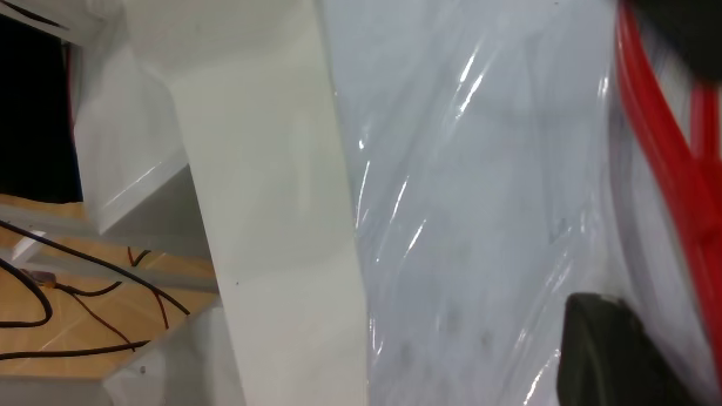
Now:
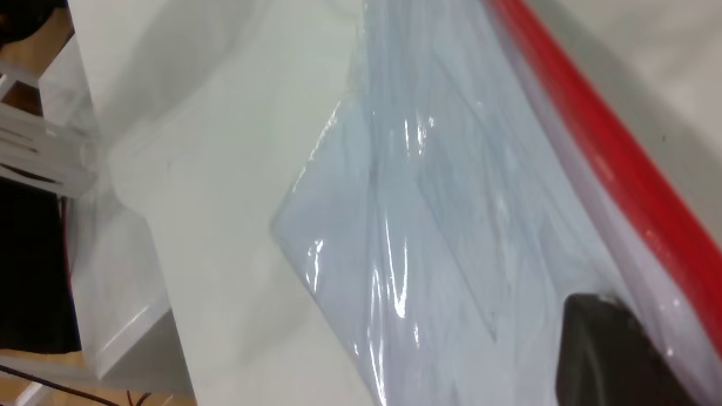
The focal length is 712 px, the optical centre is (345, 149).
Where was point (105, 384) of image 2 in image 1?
[105, 239]
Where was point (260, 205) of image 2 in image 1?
[306, 93]
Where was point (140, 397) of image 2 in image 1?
[139, 253]
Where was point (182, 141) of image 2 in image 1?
[215, 4]
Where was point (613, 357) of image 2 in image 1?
on the gripper
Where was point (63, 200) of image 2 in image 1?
[68, 46]
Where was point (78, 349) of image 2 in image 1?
[79, 200]
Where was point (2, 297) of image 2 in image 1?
[2, 142]
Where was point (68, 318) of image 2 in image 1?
[70, 169]
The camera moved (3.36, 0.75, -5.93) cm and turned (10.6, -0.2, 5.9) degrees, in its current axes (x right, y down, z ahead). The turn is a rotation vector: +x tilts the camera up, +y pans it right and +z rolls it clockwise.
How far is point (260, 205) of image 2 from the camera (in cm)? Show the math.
Match in image 1: (306, 93)
Lens distortion: small
Corrected for the turn = (306, 93) rotated by (-10.6, 0.2, -5.9) degrees = (310, 229)
Disparity in x = 310 − 260 = 50 px
Pixels from centre = 310 − 345 = -35 px
Depth = (focal length × move right − pixels from centre × move ahead) / disparity = (712 × 3.36 − (-35) × (-5.93)) / 50 = (2392.32 − 207.55) / 50 = 2184.77 / 50 = 43.7 cm
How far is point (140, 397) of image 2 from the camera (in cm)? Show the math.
Match in image 1: (139, 253)
Lens distortion: small
Corrected for the turn = (139, 253) rotated by (-10.6, 0.2, -5.9) degrees = (151, 415)
Disparity in y = 415 − 397 = 18 px
Pixels from centre = 415 − 149 = 266 px
Depth = (focal length × move down − pixels from centre × move ahead) / disparity = (712 × 0.75 − 266 × (-5.93)) / 18 = (534 − (-1577.38)) / 18 = 2111.38 / 18 = 117.3 cm
